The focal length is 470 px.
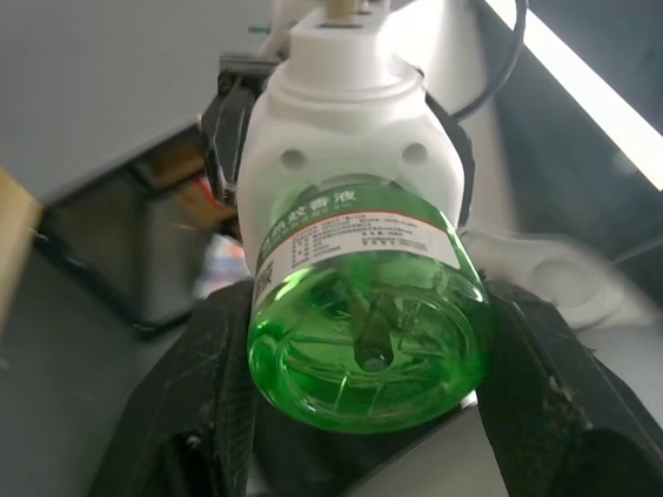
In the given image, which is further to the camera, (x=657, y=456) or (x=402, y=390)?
(x=402, y=390)

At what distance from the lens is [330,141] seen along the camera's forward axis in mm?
100

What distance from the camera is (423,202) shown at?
8.6cm

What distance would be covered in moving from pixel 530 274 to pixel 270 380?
0.261 m

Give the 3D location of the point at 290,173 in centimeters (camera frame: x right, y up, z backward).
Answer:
(-0.9, 1.7, -10.3)

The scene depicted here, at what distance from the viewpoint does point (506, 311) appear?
0.246 ft

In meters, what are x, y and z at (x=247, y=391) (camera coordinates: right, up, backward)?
(-0.014, -0.024, -0.078)

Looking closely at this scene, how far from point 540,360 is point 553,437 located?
1.0 cm

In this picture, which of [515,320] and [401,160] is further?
[401,160]

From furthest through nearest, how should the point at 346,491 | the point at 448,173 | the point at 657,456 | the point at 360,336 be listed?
the point at 346,491 > the point at 448,173 > the point at 360,336 > the point at 657,456

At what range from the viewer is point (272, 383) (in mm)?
80

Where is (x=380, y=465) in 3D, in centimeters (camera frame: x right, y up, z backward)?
(2.8, -12.3, -26.0)

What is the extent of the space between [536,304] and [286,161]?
0.191 ft

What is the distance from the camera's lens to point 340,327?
0.247 feet

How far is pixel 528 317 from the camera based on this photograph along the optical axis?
73mm

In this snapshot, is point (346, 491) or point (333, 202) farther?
point (346, 491)

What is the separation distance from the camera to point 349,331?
0.076m

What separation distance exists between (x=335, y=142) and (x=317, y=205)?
0.074ft

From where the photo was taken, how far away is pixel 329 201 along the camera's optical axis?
3.27 inches

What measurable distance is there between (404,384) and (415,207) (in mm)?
32

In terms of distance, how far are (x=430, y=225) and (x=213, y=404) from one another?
0.045 meters

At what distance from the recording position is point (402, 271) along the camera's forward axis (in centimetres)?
7.0

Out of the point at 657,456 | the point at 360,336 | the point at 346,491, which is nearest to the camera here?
the point at 657,456
